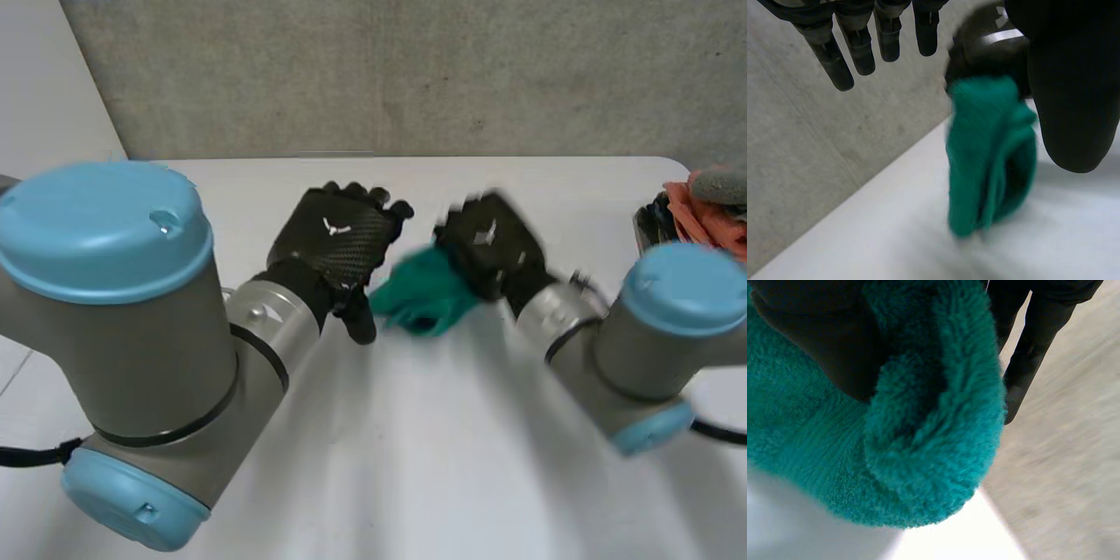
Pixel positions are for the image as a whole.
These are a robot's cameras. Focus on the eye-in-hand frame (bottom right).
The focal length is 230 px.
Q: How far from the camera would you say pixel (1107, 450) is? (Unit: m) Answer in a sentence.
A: Along the camera's viewing axis, pixel (1107, 450) is 0.484 metres out.
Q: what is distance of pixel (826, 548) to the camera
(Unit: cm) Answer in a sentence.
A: Pixel (826, 548) is at a depth of 17.9 centimetres.
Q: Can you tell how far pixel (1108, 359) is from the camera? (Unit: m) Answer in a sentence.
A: In camera coordinates, pixel (1108, 359) has a depth of 0.526 metres.
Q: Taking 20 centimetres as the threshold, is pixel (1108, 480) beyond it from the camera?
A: yes
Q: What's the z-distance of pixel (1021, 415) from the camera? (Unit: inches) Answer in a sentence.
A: Pixel (1021, 415) has a depth from the camera of 23.0 inches.
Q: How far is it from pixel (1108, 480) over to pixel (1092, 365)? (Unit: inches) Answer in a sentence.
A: The distance of pixel (1108, 480) from pixel (1092, 365) is about 10.3 inches.
